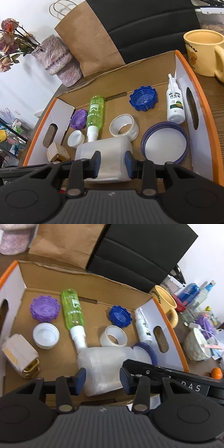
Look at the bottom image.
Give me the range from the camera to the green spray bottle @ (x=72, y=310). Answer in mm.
206
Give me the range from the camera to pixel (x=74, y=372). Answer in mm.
182
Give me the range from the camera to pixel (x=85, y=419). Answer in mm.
49
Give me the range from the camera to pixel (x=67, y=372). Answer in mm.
176
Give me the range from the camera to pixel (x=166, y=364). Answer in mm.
253
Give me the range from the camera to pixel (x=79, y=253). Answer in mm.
328
